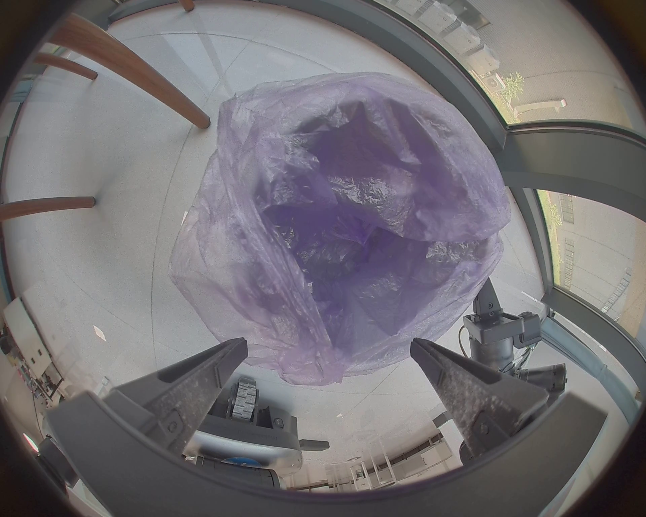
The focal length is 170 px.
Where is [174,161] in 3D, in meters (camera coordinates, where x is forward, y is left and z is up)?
(0.244, 0.283, 0.187)

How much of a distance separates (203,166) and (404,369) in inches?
33.60

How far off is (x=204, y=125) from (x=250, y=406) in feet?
2.142

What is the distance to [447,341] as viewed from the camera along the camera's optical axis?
1.839ft

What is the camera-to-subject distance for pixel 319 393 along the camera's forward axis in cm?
53.1

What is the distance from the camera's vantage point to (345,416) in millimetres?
628

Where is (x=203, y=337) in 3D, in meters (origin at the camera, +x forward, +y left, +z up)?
(0.385, 0.316, -0.209)

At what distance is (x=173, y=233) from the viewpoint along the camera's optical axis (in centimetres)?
28.9

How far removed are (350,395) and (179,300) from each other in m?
0.662

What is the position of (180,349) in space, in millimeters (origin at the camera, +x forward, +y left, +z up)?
(387, 418, -264)

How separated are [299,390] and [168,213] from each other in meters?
0.636

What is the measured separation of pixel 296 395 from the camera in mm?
518

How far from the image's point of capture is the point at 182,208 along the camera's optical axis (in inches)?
10.95

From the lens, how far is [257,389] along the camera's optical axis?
17.28 inches

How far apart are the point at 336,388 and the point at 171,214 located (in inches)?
27.77

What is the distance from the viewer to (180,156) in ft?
0.799

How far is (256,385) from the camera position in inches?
18.46
